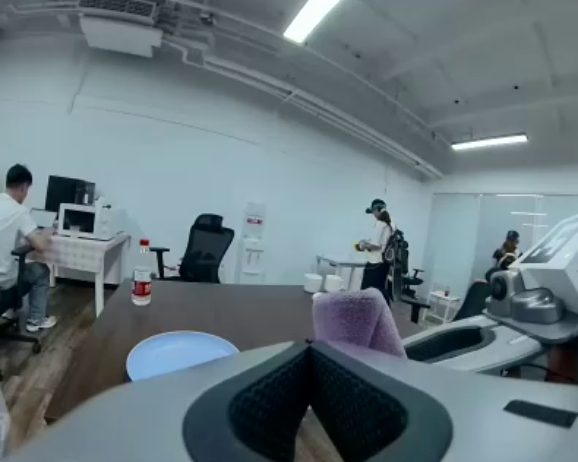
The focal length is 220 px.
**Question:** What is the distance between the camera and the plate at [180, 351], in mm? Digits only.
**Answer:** 489

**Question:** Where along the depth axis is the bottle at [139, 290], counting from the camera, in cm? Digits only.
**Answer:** 70

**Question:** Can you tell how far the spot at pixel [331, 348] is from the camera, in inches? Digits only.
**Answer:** 4

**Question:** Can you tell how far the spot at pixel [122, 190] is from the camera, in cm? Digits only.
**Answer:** 249

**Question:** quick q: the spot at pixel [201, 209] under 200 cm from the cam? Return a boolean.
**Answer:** False

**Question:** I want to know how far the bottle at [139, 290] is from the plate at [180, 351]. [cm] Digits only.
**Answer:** 35

